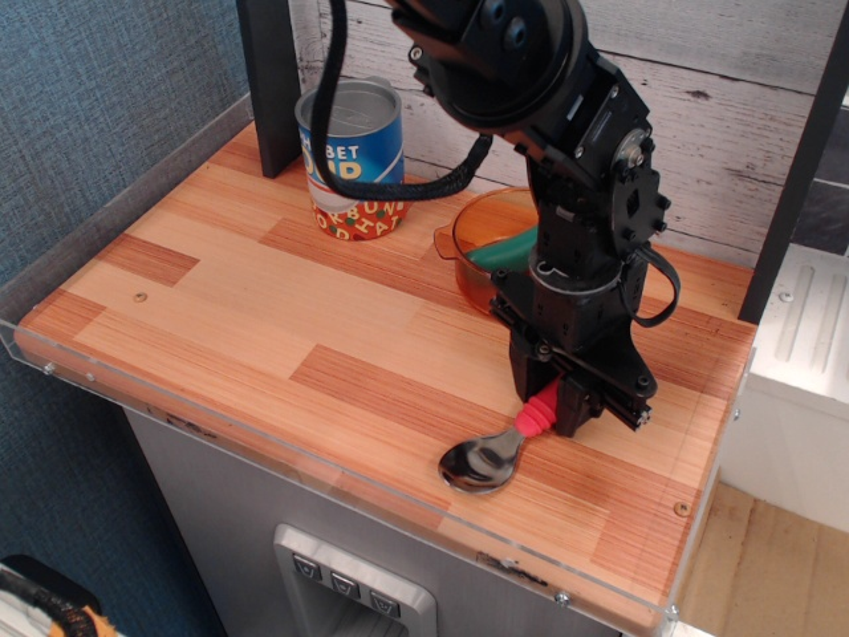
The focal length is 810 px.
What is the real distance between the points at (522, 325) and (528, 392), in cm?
4.3
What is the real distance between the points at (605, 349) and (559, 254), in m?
0.060
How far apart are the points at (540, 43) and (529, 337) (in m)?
0.198
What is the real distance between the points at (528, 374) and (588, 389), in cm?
4.6
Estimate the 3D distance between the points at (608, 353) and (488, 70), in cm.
19.0
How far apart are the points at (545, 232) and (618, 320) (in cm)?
7.2
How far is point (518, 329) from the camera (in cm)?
40.5
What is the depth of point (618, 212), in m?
0.306
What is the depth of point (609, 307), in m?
0.369
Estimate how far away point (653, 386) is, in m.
0.359
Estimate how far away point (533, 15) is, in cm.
21.8
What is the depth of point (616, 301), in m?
0.371
